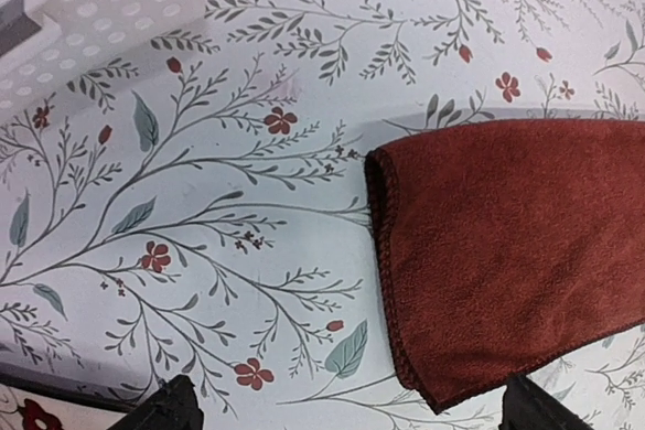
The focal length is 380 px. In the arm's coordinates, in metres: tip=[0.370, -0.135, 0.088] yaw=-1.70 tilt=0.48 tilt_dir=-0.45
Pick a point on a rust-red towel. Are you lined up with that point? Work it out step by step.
Rust-red towel: pixel (533, 238)
Spot straight below the gripper: (322, 317)
Error right in the picture ~ 0.113 m
Error up in the picture ~ 0.037 m
Picture right, in the arm's axes = (cos(yaw), sin(yaw)) = (cos(-1.70), sin(-1.70)) = (-0.129, -0.992)
Picture up, in the arm's axes = (-sin(yaw), cos(yaw)) = (0.992, -0.129)
Move = error right * picture right + error up * picture up = 0.113 * (-0.129, -0.992) + 0.037 * (0.992, -0.129) = (0.022, -0.117) m
Goal = tip + move = (0.370, -0.135) + (0.022, -0.117) = (0.392, -0.252) m
Distance to move = sqrt(0.022**2 + (-0.117)**2) = 0.119 m
Lined up (within 0.02 m)? 0.119 >= 0.02, so no
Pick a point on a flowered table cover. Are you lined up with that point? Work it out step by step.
Flowered table cover: pixel (184, 213)
Spot straight below the gripper: (322, 317)
Error right in the picture ~ -0.067 m
Error up in the picture ~ 0.051 m
Picture right, in the arm's axes = (cos(yaw), sin(yaw)) = (cos(-1.70), sin(-1.70)) = (-0.129, -0.992)
Picture up, in the arm's axes = (-sin(yaw), cos(yaw)) = (0.992, -0.129)
Move = error right * picture right + error up * picture up = -0.067 * (-0.129, -0.992) + 0.051 * (0.992, -0.129) = (0.059, 0.060) m
Goal = tip + move = (0.370, -0.135) + (0.059, 0.060) = (0.429, -0.075) m
Distance to move = sqrt(0.059**2 + 0.060**2) = 0.084 m
Lined up (within 0.02 m)? 0.084 >= 0.02, so no
